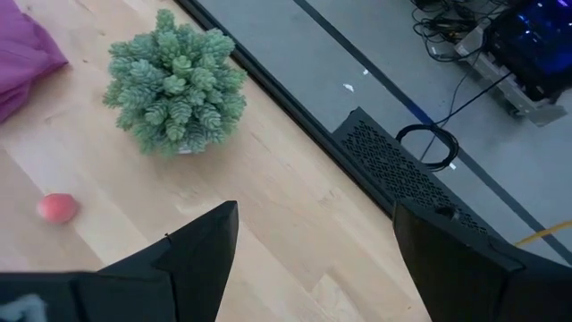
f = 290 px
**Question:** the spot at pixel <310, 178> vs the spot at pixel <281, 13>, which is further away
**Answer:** the spot at pixel <281, 13>

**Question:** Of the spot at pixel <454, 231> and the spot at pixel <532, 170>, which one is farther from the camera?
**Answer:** the spot at pixel <532, 170>

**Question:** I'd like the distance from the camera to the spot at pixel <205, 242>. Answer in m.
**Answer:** 0.08 meters

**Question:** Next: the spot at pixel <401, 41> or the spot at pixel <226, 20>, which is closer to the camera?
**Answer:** the spot at pixel <226, 20>

